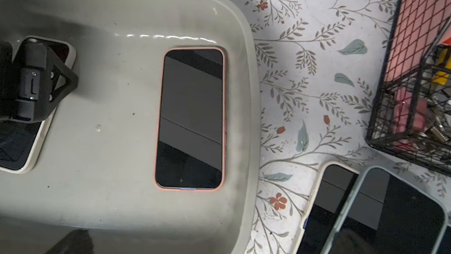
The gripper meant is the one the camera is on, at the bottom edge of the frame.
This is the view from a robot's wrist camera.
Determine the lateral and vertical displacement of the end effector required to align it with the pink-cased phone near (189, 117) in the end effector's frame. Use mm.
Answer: Shift 29 mm left and 56 mm down.
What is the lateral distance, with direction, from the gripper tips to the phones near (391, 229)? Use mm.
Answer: From here, 159 mm right.
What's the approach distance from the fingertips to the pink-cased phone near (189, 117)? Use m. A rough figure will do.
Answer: About 0.18 m, forward only.
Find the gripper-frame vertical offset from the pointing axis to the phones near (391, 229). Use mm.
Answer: It's 112 mm down in the gripper's frame.
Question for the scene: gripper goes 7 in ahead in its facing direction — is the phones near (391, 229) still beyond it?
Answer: No.
